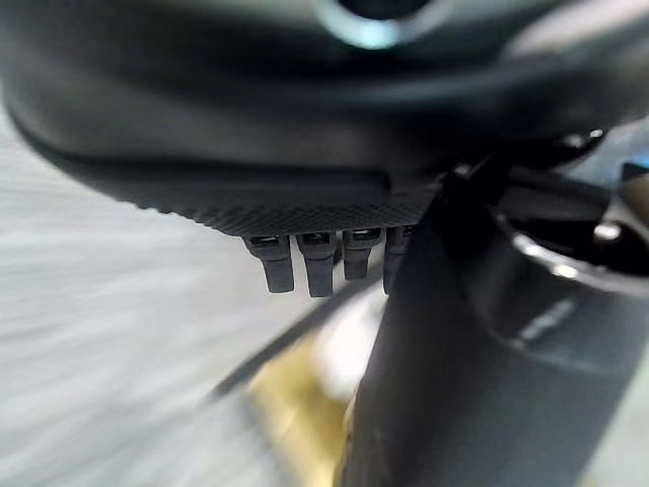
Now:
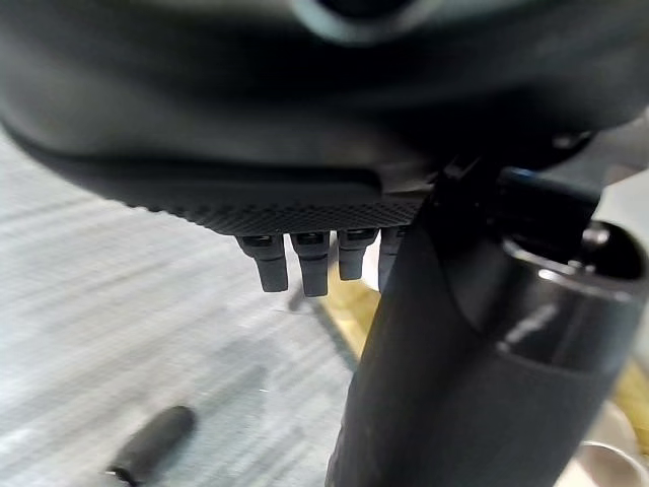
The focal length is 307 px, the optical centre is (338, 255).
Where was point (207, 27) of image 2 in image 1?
on the gripper
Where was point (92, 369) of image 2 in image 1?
out of view
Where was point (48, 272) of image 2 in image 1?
out of view
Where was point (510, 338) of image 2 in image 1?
moved
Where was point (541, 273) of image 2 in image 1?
moved
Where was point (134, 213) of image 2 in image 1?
[13, 265]
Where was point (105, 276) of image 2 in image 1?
out of view
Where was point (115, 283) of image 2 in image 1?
out of view
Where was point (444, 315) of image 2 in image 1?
on the gripper
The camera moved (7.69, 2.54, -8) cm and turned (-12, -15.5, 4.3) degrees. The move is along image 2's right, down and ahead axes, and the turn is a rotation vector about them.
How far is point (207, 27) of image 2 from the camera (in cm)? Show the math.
In image 1: it moves with the camera, so can't triangulate
Depth by eye ≈ 3.9 cm
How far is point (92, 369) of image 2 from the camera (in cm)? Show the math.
In image 1: out of view, so can't triangulate
Depth by eye ≈ 51.7 cm
